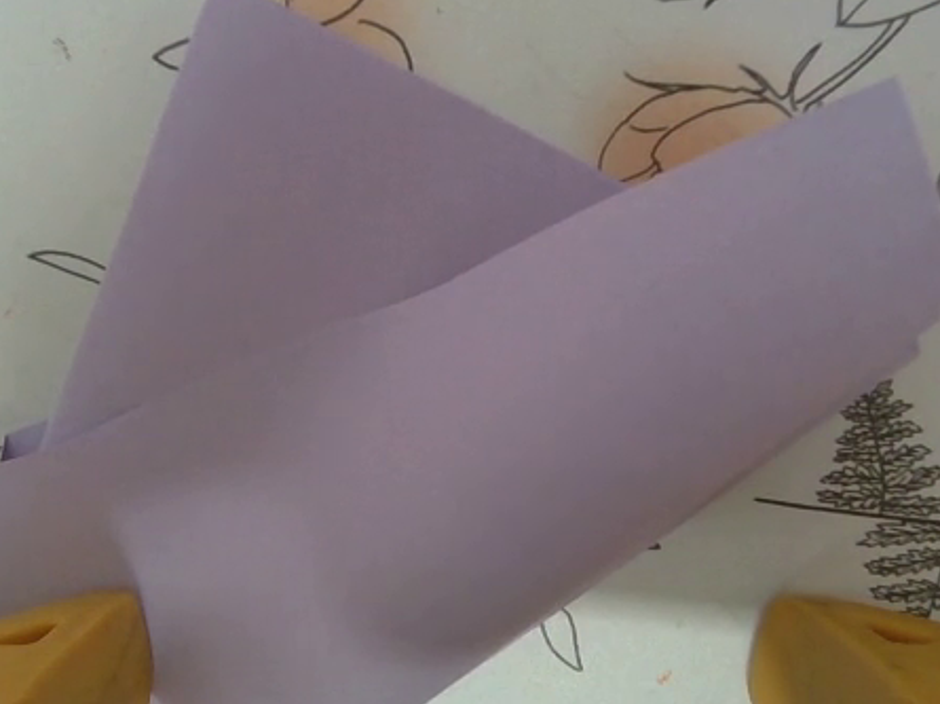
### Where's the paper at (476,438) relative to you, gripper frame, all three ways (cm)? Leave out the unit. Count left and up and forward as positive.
[-0.1, +2.8, -0.3]

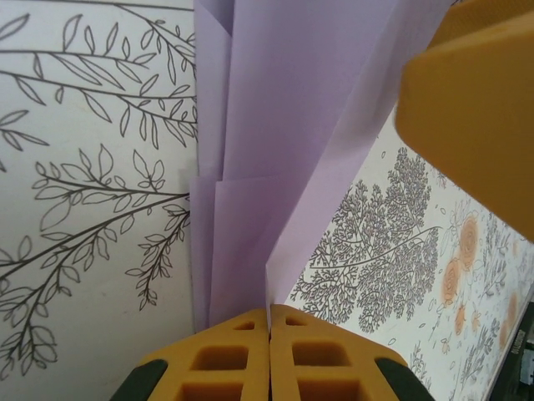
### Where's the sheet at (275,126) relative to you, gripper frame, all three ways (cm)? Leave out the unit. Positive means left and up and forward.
[-0.1, +5.2, +1.9]

